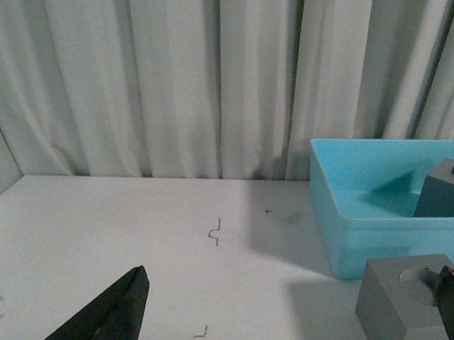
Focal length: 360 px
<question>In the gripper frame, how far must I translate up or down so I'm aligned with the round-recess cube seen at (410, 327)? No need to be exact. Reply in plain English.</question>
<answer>You need 176 mm down.</answer>
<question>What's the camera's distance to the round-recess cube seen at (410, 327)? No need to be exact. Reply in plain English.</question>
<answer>299 mm or so.</answer>
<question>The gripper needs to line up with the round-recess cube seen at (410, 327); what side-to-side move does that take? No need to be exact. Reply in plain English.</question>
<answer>About 125 mm right, I think.</answer>
